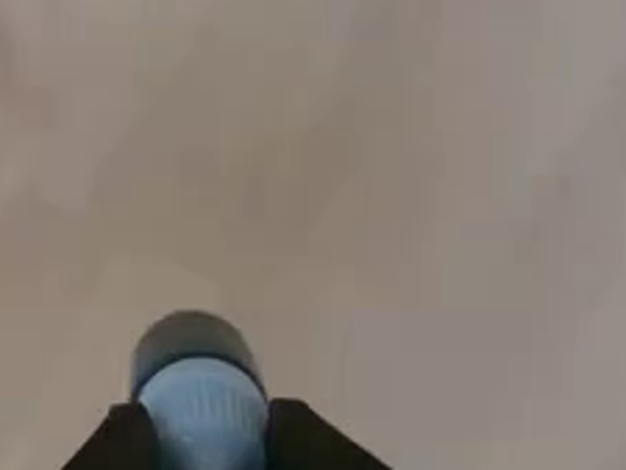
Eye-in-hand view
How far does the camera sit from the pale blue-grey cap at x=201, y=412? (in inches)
The camera is 3.7 inches from the pale blue-grey cap at x=201, y=412.
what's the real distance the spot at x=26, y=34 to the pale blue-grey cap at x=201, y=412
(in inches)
Roughly 4.1 inches.
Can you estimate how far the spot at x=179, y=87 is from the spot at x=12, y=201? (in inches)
~1.6 inches
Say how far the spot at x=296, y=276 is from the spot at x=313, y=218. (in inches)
Looks like 0.5 inches.
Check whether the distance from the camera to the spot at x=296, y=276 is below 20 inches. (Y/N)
Y
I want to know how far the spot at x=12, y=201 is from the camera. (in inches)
6.9 inches from the camera.
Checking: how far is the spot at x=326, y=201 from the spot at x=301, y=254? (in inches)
Approximately 0.5 inches.
